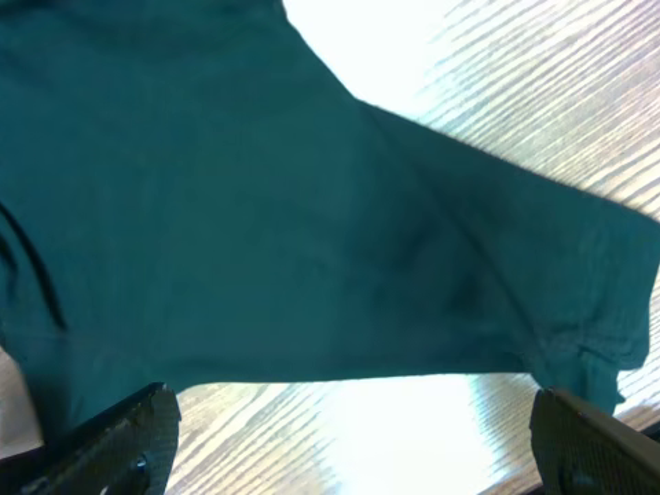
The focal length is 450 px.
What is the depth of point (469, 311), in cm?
35.3
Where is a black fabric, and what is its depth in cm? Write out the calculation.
Pixel: (215, 227)
Endpoints: (292, 28), (292, 380)
Size in pixels = 380 - 28 = 352 px
Actual size ≈ 27.4 cm
Depth = focal length · actual size / size in pixels = 450 · 27.4 / 352 = 35.0 cm
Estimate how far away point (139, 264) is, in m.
0.36
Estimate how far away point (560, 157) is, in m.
0.33
